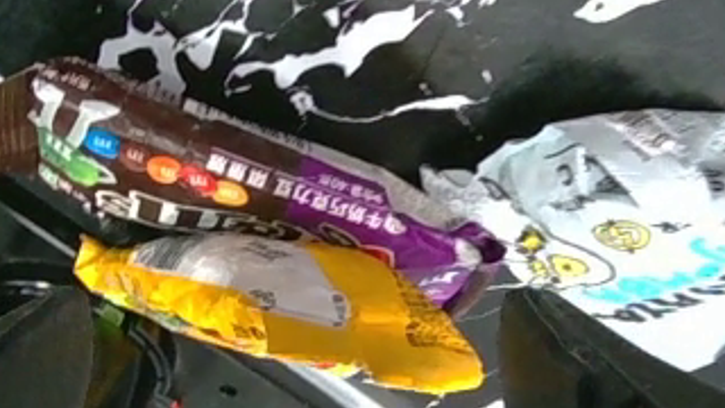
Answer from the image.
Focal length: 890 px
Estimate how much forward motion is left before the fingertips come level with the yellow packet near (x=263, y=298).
0.013 m
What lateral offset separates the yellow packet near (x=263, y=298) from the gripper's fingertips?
0.007 m left
